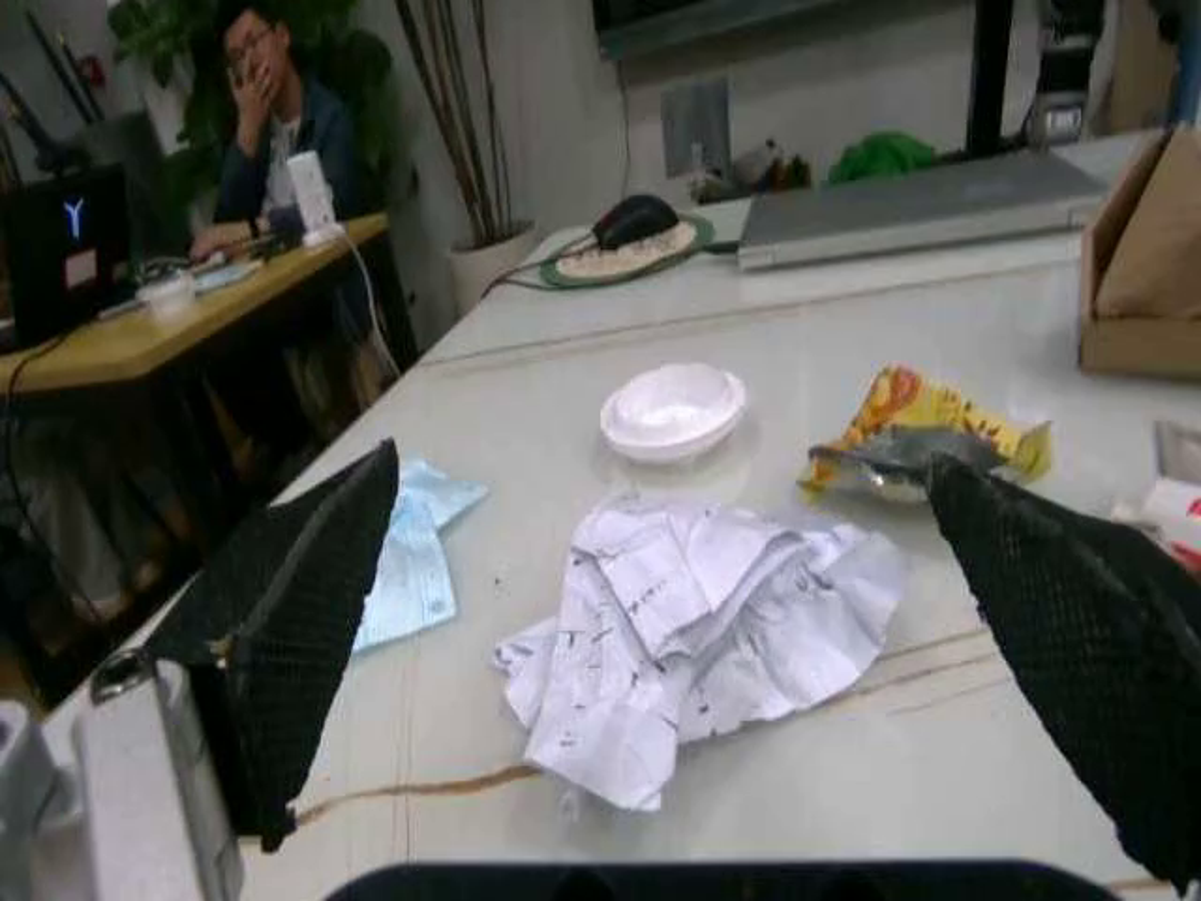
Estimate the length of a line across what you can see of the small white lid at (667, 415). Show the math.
Actual size ≈ 9.3 cm
Edge pixels: (608, 445), (740, 379)
Size in the image = sqrt((740 - 608)^2 + (445 - 379)^2) = 148 px
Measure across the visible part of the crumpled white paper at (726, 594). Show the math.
Actual size ≈ 15.4 cm
Edge pixels: (520, 725), (842, 522)
Size in the image = sqrt((842 - 520)^2 + (725 - 522)^2) = 381 px
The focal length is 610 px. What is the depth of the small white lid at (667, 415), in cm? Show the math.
Distance = focal length * actual size / size in the image = 610 * 9.3 / 148 = 38.3 cm
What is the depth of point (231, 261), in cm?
159.6
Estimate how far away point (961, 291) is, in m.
0.461
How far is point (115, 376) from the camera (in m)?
1.062
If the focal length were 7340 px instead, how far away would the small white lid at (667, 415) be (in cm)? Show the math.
Distance = focal length * actual size / size in the image = 7340 * 9.3 / 148 = 461.2 cm
